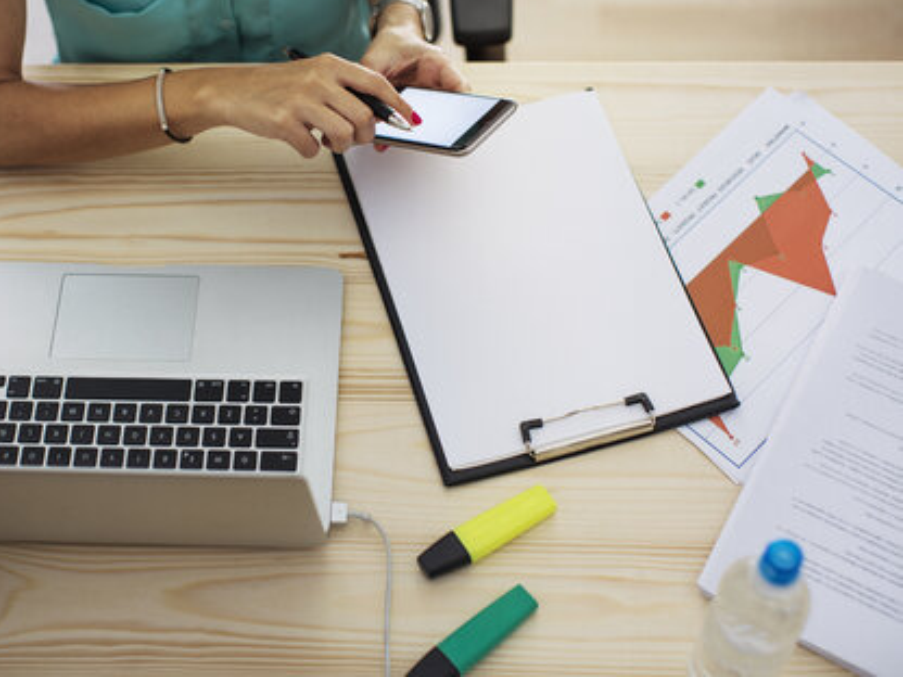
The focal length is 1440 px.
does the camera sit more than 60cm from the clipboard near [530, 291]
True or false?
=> true
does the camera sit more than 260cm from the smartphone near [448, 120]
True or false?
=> false
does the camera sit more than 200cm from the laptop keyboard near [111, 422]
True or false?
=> false
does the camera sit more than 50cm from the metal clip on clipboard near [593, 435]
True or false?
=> true
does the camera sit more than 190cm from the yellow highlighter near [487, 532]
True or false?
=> false
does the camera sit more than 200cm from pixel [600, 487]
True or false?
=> false
